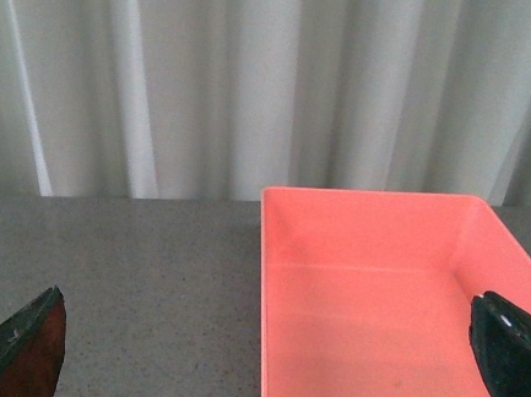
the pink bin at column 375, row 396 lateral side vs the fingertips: right
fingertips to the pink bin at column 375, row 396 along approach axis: 0.203 meters
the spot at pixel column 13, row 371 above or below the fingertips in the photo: below
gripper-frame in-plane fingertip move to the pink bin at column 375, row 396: right 0.127 meters, down 0.294 meters
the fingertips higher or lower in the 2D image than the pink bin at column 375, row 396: higher
